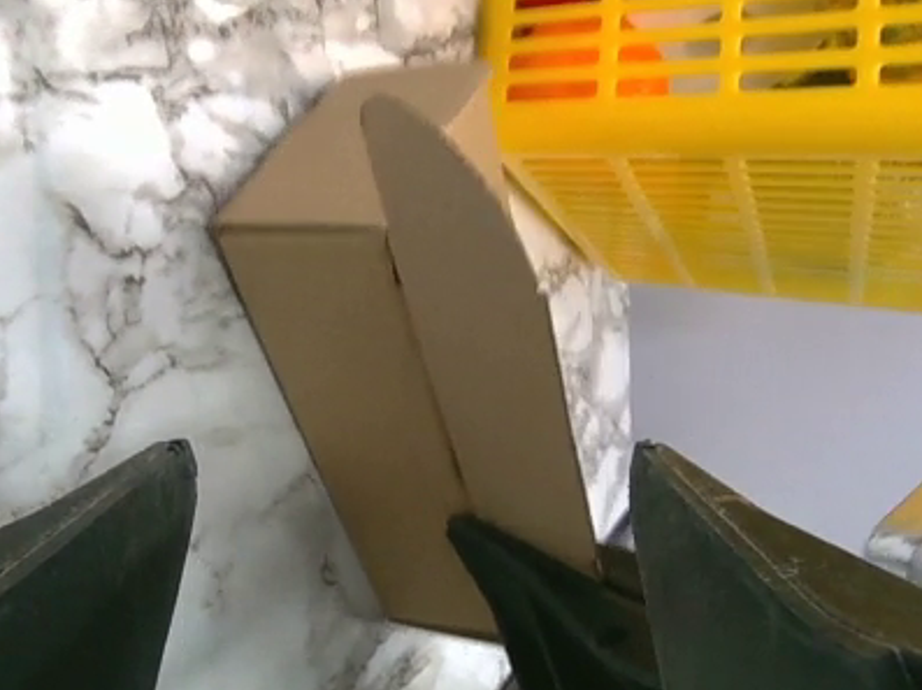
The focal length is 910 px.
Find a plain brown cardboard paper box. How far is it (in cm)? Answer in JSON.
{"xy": [382, 270], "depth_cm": 23.1}
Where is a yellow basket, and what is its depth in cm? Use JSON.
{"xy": [816, 26], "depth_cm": 33.7}
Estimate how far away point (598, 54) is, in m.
0.38
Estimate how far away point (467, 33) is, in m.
0.41
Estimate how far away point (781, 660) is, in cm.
8.2
